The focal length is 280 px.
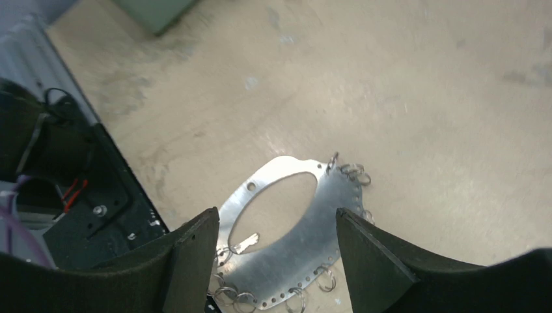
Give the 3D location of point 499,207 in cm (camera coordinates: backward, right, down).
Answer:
(-24.9, 19.5, 4.2)

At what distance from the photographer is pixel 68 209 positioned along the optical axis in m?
0.337

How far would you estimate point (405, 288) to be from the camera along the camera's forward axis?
0.069 metres

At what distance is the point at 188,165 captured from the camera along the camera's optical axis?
328mm

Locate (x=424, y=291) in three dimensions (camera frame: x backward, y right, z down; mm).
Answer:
(-60, 31, 28)

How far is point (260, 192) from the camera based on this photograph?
0.300m

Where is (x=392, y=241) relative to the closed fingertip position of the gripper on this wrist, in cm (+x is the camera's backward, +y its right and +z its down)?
(5.2, 4.0, 0.2)

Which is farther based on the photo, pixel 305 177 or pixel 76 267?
pixel 76 267

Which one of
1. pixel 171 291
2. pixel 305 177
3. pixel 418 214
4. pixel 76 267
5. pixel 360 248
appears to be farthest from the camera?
pixel 76 267

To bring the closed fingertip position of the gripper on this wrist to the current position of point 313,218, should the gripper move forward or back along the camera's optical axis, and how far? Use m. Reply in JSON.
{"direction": "forward", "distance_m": 0.133}

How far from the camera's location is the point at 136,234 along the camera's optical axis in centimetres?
31.5

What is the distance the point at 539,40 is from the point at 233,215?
359 mm

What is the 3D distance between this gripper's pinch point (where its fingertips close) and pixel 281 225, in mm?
143

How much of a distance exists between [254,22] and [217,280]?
0.311m

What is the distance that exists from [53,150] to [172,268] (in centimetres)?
30.0

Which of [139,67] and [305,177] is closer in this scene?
[305,177]

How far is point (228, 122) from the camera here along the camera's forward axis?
33.2 centimetres

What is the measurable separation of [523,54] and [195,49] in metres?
0.371

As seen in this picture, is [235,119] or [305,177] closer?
[305,177]

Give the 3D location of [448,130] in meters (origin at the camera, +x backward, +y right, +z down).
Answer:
(-0.276, 0.165, -0.029)

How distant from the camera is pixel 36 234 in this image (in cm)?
34.2

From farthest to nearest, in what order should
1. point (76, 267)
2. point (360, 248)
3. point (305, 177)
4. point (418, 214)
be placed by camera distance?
point (76, 267) > point (305, 177) > point (418, 214) > point (360, 248)

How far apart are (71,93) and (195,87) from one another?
0.637 ft

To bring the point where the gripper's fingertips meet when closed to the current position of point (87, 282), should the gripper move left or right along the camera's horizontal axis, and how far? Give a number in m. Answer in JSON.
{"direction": "left", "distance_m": 0.032}

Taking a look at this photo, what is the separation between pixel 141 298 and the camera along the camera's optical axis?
0.067 m

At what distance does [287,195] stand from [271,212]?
0.024 meters

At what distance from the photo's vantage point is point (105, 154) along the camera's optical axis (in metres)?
0.348
